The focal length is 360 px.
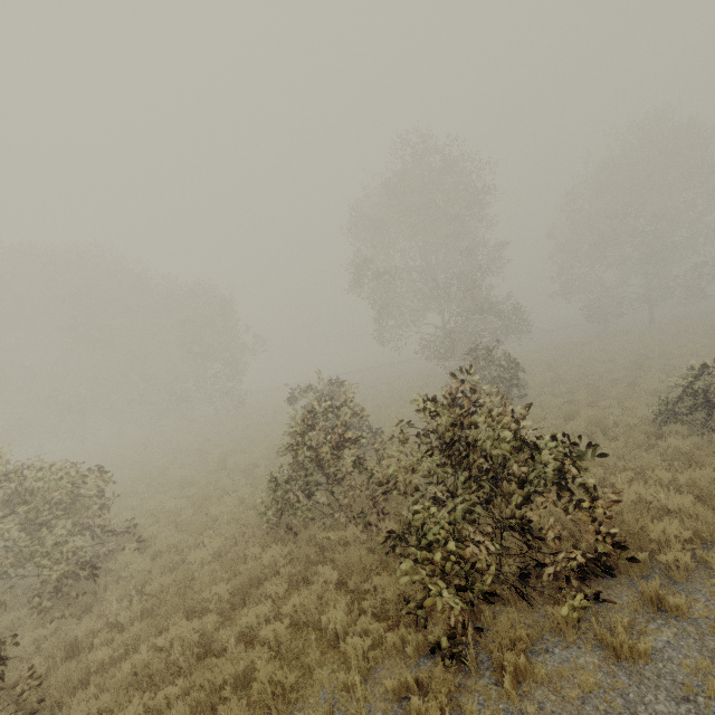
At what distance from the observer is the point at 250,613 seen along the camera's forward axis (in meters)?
6.12

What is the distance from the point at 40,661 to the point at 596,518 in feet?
31.7

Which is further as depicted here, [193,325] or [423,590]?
[193,325]

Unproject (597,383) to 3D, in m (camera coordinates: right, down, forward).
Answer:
(11.75, 1.29, 17.53)

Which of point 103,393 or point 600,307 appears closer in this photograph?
point 103,393

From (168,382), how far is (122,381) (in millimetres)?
3447

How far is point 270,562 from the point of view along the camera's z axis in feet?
26.0

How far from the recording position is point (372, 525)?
844 cm

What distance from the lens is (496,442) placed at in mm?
4977

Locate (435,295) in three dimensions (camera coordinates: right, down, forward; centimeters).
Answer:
(584, -467, 2691)

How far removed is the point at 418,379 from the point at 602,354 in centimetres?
1314

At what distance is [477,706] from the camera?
14.2 feet

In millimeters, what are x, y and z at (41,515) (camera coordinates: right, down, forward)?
(-7059, 3536, 7996)

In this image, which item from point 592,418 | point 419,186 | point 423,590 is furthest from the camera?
point 419,186

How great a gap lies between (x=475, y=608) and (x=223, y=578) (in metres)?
5.38

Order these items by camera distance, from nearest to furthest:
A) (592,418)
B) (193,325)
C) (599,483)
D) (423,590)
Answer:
(423,590), (599,483), (592,418), (193,325)

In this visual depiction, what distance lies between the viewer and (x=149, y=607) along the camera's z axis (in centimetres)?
750

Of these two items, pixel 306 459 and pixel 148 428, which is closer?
pixel 306 459

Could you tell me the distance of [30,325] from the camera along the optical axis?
27.8 meters

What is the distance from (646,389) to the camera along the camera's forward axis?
15.5 meters

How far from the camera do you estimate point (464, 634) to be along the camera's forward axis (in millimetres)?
5008
